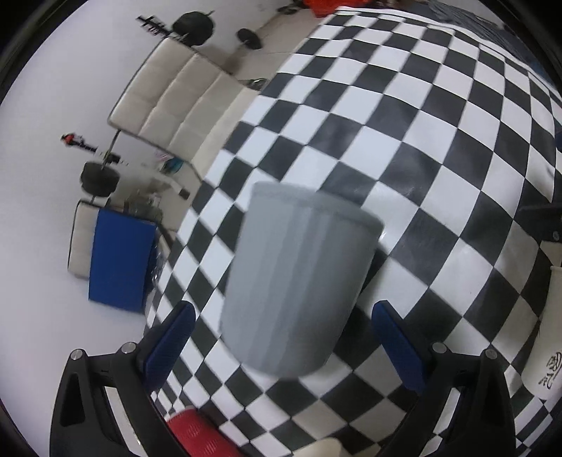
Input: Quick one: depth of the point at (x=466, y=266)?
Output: Around 139 millimetres
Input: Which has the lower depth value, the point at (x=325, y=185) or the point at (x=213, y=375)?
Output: The point at (x=325, y=185)
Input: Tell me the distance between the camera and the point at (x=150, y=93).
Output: Around 550 millimetres
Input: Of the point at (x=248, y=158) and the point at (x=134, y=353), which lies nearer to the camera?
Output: The point at (x=134, y=353)
